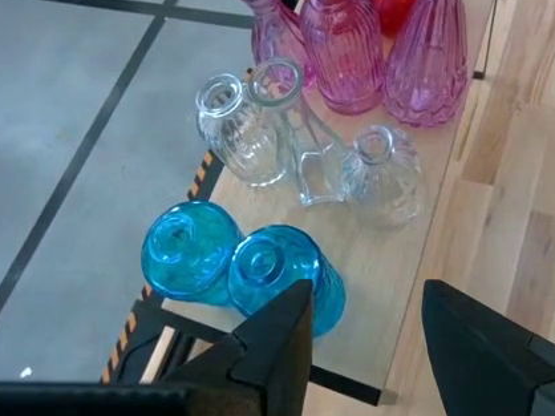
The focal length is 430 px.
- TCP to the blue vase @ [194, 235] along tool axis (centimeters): 16.1
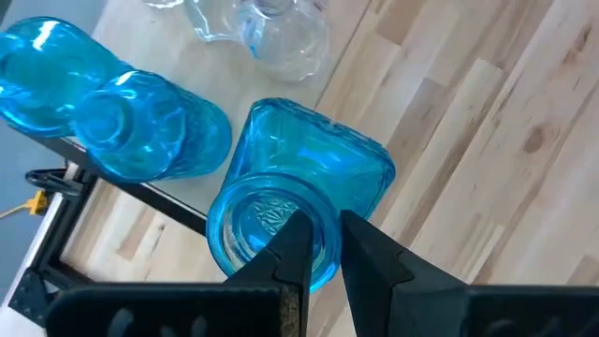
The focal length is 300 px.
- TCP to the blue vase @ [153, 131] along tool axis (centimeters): 5.7
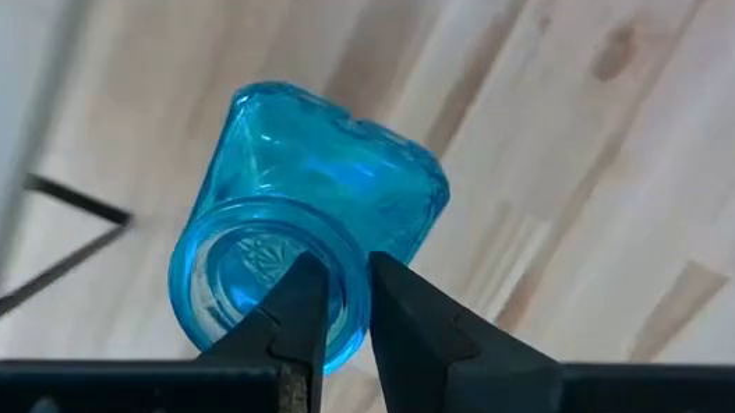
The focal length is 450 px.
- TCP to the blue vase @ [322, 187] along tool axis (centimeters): 1.5
